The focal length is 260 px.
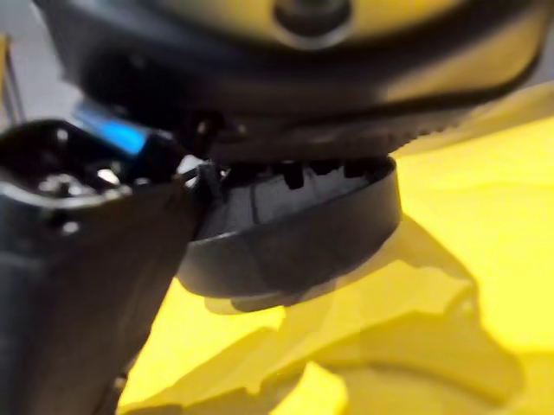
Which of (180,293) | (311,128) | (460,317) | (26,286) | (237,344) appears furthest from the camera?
(180,293)

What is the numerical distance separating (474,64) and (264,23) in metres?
0.046

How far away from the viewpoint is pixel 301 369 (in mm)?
98

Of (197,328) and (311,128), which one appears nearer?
(311,128)

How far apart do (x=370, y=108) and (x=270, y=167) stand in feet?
0.181

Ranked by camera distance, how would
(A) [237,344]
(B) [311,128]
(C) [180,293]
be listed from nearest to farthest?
(B) [311,128] < (A) [237,344] < (C) [180,293]

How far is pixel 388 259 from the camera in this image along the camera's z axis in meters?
0.133

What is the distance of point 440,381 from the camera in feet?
0.258

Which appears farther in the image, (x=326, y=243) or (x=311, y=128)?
(x=326, y=243)

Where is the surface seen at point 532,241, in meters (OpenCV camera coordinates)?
(0.106, 0.013, 0.110)

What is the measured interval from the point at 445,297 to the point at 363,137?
2.92 inches

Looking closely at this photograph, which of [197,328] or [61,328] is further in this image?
[197,328]

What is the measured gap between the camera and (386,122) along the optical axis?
66 millimetres

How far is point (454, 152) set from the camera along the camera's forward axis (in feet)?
0.709

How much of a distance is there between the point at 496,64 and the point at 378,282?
93 millimetres

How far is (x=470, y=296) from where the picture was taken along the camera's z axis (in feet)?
0.320

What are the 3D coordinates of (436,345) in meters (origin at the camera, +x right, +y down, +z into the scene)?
(0.052, 0.045, 0.088)

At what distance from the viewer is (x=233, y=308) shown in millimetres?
146

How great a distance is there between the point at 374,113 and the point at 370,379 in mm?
82

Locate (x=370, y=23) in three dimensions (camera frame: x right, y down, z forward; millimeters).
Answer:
(17, -36, 50)

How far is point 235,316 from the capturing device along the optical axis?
13.9cm

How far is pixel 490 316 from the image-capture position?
0.089 meters

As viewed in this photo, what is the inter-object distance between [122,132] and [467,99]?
80mm
